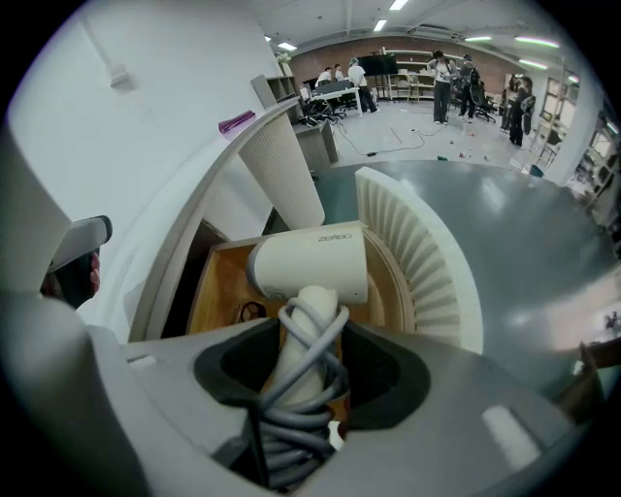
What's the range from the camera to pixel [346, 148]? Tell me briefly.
About 2.127 m.
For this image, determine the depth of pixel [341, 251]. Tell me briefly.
0.103 m.
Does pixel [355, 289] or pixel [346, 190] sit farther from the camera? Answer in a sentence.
Pixel [346, 190] is the more distant one.
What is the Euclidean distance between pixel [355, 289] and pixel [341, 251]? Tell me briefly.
Straight line: 0.029 m.
